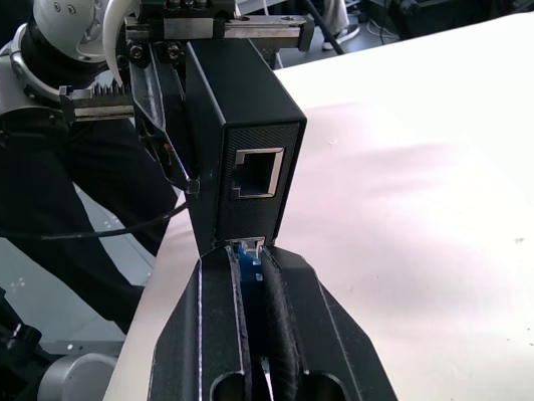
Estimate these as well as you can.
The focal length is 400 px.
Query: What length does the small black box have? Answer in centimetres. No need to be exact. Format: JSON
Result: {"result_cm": 6}
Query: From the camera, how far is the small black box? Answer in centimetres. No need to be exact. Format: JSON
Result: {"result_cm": 9}
